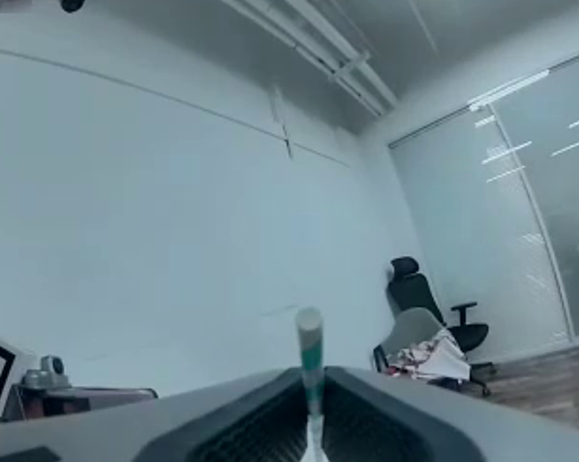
Find the distance between the spot at (530, 57) and the spot at (510, 61).
A) 0.4 feet
B) 1.0 feet
C) 1.7 feet
D) 0.6 feet
D)
depth of the spot at (510, 61)
A) 6.0 feet
B) 12.2 feet
A)
What's the additional depth of the spot at (378, 191) compared with the spot at (485, 291)?
A) 3.0 feet
B) 2.0 feet
C) 4.3 feet
B)
In this picture, how far from the camera is the spot at (297, 6)?
A) 6.7 feet
B) 4.6 feet
B)
